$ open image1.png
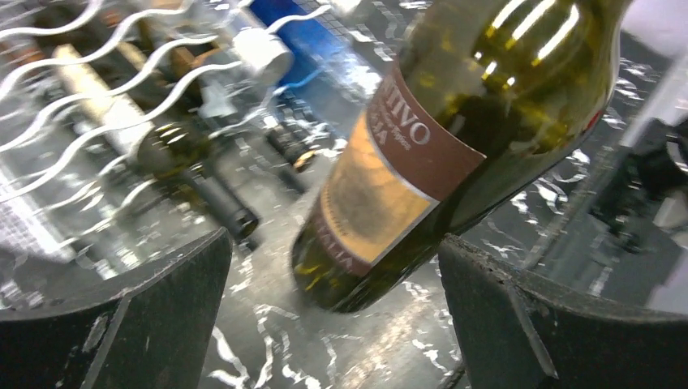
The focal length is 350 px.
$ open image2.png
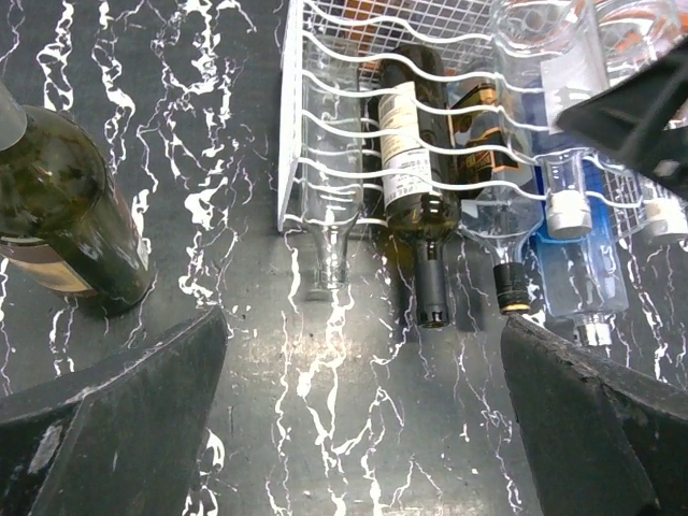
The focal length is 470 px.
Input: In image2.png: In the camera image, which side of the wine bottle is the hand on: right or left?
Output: right
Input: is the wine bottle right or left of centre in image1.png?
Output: right
